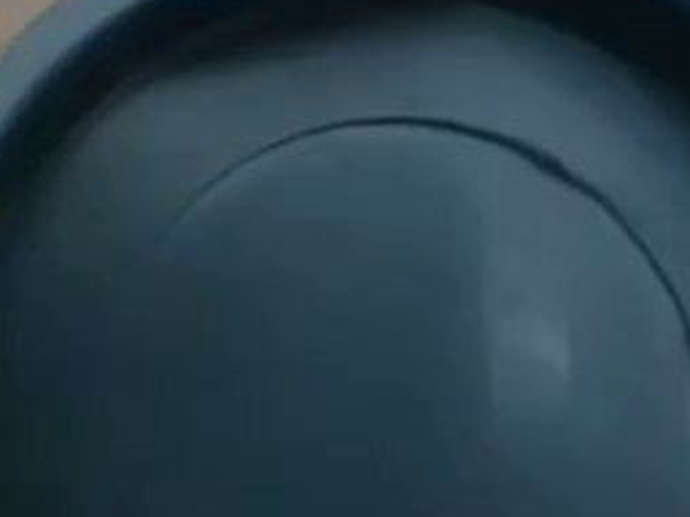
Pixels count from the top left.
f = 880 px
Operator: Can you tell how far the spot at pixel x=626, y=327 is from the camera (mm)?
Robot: 79 mm.
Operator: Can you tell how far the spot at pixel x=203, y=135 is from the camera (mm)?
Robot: 74 mm.
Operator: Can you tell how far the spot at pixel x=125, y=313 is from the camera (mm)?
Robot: 74 mm.
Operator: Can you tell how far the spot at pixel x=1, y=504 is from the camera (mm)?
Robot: 72 mm.
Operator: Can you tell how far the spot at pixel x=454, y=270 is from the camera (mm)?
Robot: 77 mm.
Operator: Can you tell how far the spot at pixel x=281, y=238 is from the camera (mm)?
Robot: 76 mm.
